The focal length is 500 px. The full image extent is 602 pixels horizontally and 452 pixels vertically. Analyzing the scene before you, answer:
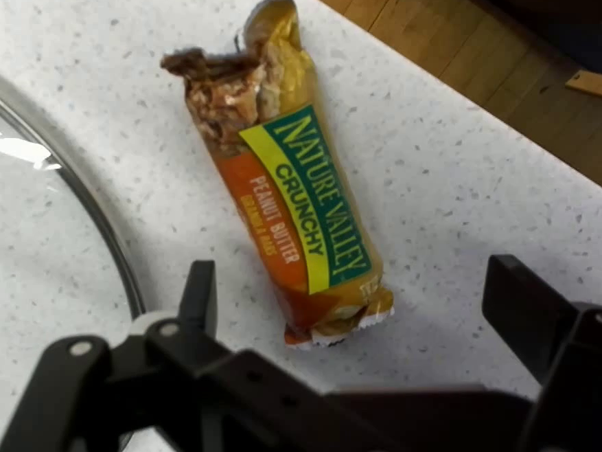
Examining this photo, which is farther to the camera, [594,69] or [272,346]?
[594,69]

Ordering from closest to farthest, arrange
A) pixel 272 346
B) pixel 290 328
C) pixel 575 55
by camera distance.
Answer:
pixel 290 328, pixel 272 346, pixel 575 55

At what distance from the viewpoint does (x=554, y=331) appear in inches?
5.02

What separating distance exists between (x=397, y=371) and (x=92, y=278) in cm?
14.5

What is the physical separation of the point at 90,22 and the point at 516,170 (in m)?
0.162

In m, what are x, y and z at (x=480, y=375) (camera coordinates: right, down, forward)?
(0.083, 0.070, 0.243)

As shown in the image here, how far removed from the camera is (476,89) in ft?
3.411

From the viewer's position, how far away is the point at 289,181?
0.163 meters

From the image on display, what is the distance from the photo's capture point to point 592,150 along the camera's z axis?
3.674ft

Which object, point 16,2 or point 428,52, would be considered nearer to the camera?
point 16,2

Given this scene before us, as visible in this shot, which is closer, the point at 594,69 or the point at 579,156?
the point at 594,69

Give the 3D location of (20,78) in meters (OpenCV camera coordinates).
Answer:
(-0.099, -0.052, 0.169)

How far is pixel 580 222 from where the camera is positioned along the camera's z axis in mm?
208

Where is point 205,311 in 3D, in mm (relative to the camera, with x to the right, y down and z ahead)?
(-24, 22, 127)

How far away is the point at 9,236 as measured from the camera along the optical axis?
0.644 ft

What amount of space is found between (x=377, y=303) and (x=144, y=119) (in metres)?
0.111

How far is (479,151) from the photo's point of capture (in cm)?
19.2

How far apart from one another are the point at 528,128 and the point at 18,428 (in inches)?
45.44

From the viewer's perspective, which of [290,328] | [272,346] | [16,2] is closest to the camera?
[16,2]

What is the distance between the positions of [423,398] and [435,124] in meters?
0.117

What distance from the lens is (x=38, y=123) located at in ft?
0.575

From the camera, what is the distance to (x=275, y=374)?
9.0 centimetres

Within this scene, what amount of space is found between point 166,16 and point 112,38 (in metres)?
0.020
